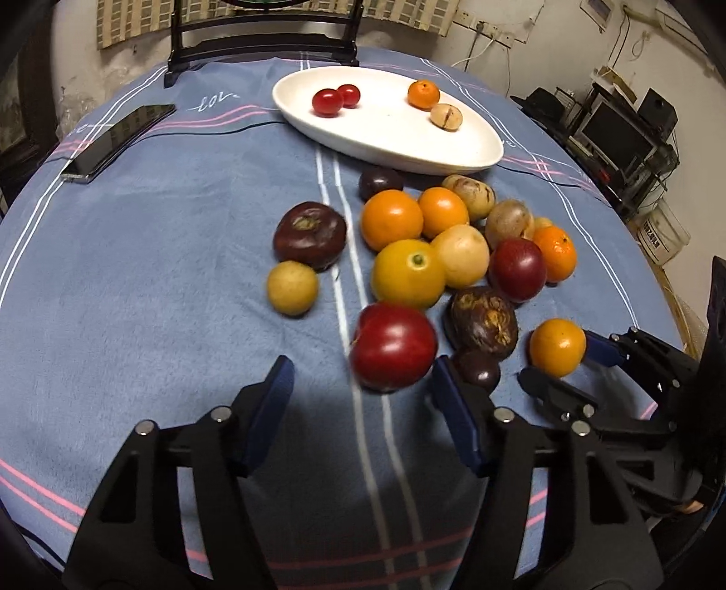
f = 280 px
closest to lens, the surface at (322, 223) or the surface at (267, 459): surface at (267, 459)
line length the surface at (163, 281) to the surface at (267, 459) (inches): 4.3
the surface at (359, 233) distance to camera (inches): 6.9
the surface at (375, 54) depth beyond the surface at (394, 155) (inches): 11.9
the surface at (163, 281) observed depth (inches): 5.0
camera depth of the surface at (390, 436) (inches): 4.5
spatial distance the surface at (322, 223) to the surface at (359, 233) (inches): 1.3
